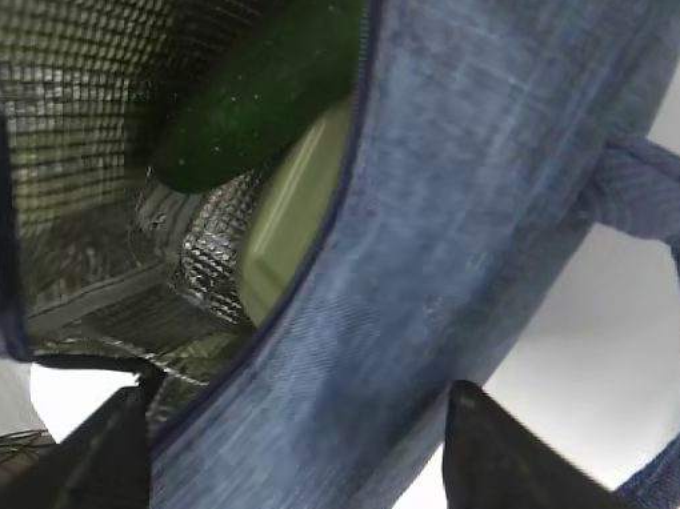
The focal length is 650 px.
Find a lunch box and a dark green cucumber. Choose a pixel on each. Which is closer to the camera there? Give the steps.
Lunch box: at (295, 216), depth ≈ 25.6 cm
Dark green cucumber: at (256, 89), depth ≈ 23.1 cm
Comparison: 23.1 < 25.6
Closer: dark green cucumber
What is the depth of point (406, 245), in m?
0.119
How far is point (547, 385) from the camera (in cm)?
24.8
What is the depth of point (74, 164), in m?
0.232
